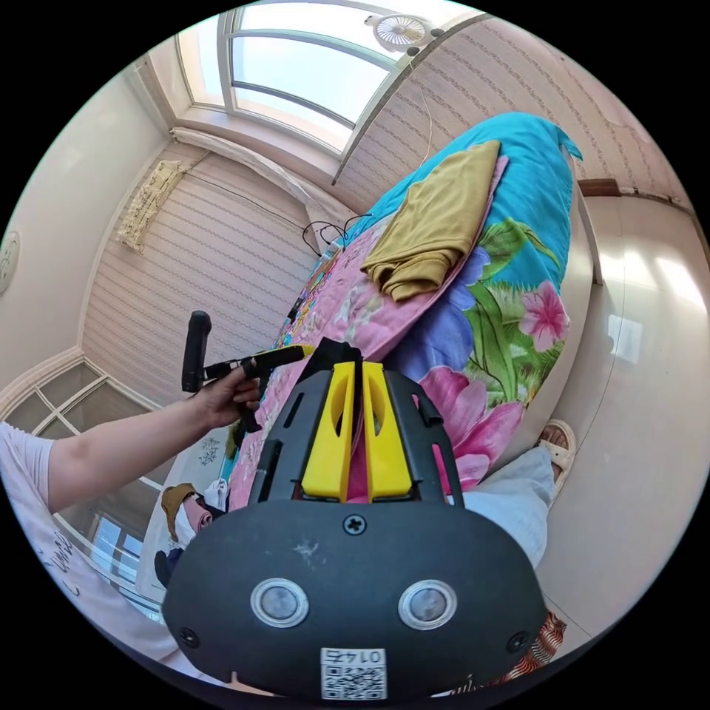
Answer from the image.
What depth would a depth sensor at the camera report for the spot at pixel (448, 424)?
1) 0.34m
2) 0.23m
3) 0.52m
1) 0.34m
